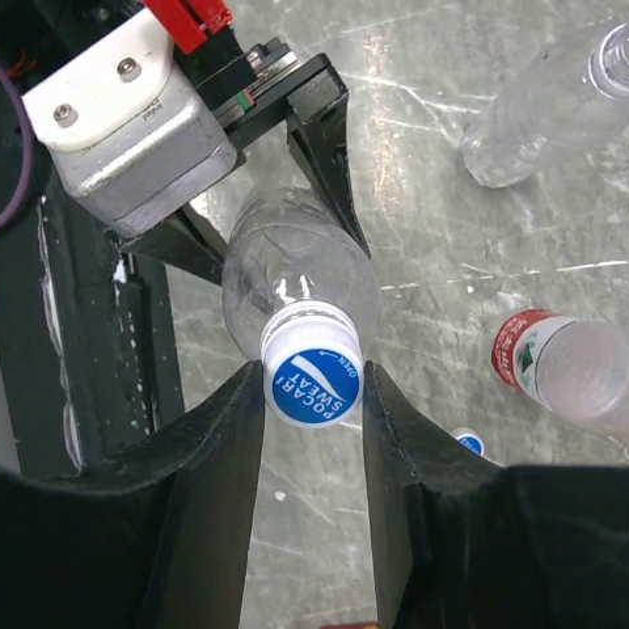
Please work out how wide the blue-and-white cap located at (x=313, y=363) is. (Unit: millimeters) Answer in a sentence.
The breadth of the blue-and-white cap located at (x=313, y=363) is about 26 mm.

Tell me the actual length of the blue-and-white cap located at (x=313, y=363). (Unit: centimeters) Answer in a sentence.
The estimated length of the blue-and-white cap located at (x=313, y=363) is 3.8 cm.

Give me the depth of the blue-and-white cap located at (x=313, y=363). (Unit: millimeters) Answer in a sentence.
The blue-and-white cap located at (x=313, y=363) appears at a camera distance of 136 mm.

